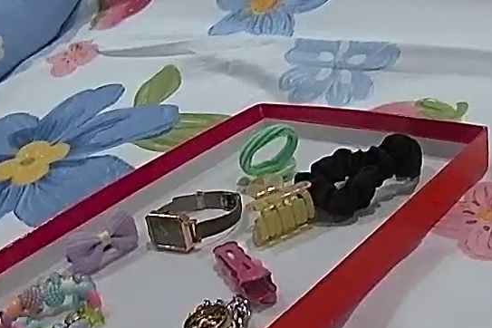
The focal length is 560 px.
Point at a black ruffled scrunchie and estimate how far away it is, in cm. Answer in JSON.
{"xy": [343, 180], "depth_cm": 35.7}
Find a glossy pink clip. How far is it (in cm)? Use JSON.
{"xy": [243, 271], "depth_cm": 28.6}
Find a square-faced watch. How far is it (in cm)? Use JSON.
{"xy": [172, 229], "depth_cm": 34.0}
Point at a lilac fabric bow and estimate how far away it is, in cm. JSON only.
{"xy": [96, 250], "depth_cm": 34.1}
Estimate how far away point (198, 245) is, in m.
0.344
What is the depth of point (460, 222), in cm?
30.7
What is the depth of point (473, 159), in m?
0.329
